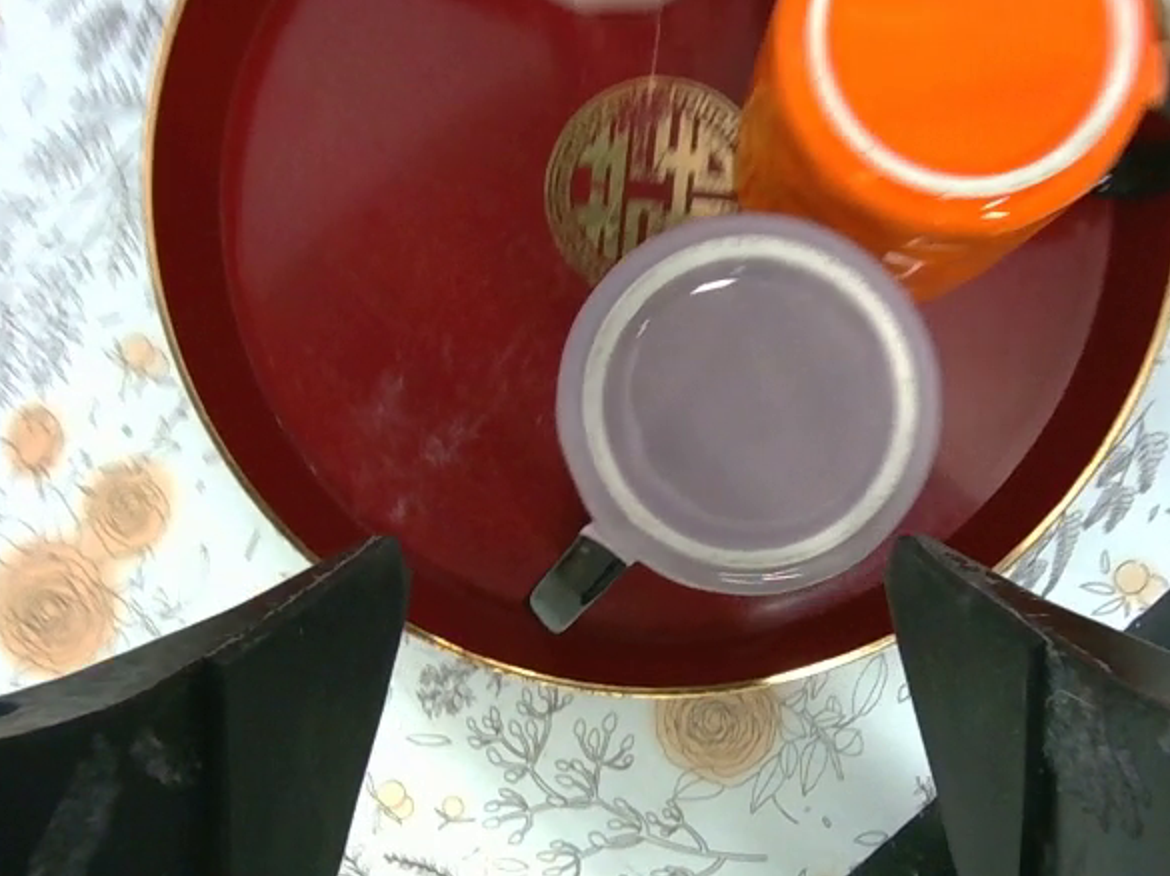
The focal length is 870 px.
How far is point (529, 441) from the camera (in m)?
0.271
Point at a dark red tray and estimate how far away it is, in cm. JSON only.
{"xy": [397, 109], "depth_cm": 27.4}
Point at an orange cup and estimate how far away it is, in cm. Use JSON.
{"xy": [975, 91], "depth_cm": 18.4}
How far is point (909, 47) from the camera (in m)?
0.184
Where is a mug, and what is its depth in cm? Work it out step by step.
Pixel: (751, 385)
Opposite edges: (559, 436), (936, 374)
Size in pixels = √((936 − 559)² + (436 − 374)²) = 382 px
Physical size ≈ 8.2 cm
Distance = focal length × physical size ÷ size in pixels = 870 × 8.2 ÷ 382 = 18.7 cm
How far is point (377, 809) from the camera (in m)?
0.277
